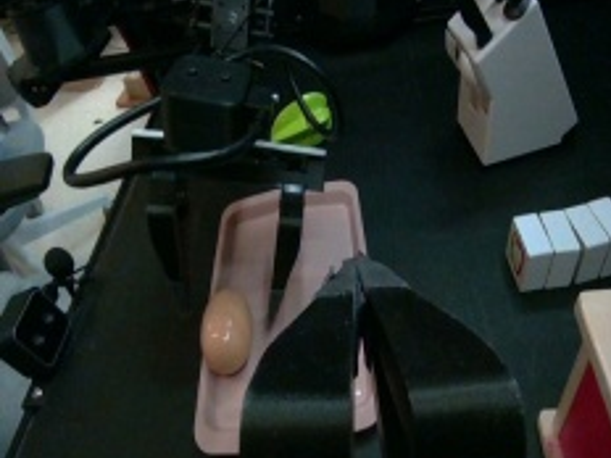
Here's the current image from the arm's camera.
Tell me the width of the egg in the real world. Measure in cm. Answer in a sentence.
Answer:
That'd be about 3.8 centimetres.
how far between the egg at (230, 330) and the tray at (225, 411)
Measure in cm. Tell me briefly.
Answer:
Around 4.8 centimetres.
Hey, which is nearer the camera, the egg or the knife block? Tell me briefly.
Answer:
The egg, by the look of it.
